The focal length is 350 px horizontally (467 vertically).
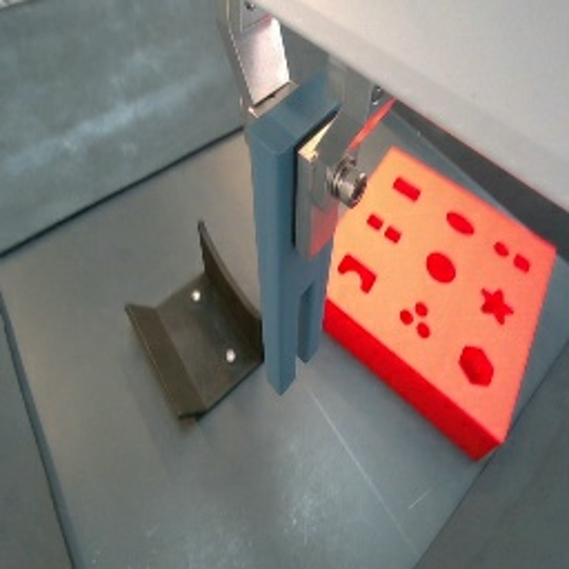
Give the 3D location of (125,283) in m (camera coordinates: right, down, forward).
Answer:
(-0.193, -0.001, 0.437)

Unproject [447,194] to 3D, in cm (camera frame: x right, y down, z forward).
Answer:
(22.9, -9.1, 46.4)

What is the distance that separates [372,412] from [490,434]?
111 millimetres

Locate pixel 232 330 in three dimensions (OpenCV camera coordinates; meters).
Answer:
(-0.054, 0.040, 0.407)

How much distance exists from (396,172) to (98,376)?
1.384 ft

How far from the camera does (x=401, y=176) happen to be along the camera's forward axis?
47.5 centimetres

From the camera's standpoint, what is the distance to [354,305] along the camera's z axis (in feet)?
1.24

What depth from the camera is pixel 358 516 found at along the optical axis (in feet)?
1.09

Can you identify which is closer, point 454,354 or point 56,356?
point 454,354

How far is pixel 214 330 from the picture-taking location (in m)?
0.41

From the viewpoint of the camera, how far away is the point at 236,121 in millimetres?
576

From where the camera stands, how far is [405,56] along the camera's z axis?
0.230 ft

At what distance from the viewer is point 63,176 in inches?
18.50

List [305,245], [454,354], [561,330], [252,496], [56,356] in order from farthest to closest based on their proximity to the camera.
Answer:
[561,330] > [56,356] > [454,354] > [252,496] > [305,245]

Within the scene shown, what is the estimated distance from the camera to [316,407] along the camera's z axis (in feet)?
1.24

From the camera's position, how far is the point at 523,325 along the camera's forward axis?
37.7 cm

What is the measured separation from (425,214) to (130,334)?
38.3 cm

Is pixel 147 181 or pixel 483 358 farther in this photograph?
pixel 147 181

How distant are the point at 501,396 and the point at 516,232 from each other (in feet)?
0.61

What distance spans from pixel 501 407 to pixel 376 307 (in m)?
0.14

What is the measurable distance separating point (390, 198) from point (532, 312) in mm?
188

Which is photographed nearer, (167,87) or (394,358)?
(394,358)

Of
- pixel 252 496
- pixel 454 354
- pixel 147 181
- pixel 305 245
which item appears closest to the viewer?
pixel 305 245
